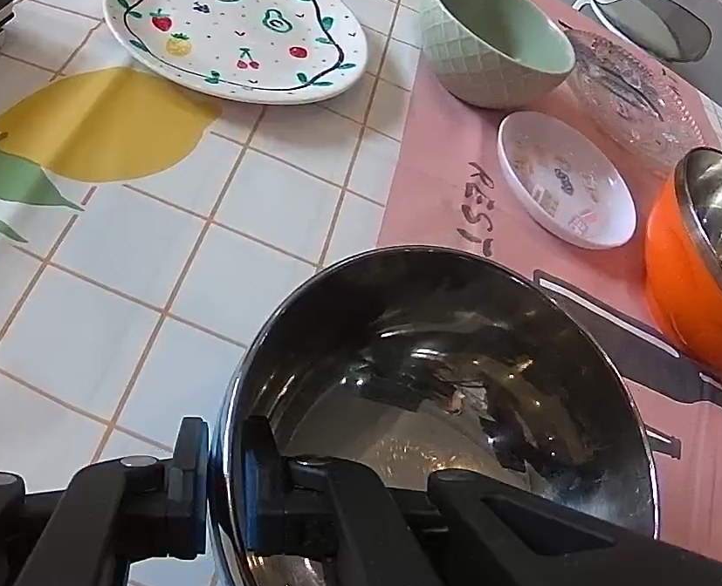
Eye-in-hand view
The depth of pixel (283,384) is 6.6 inches.
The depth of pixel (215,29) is 12.3 inches.
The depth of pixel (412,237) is 11.6 inches.
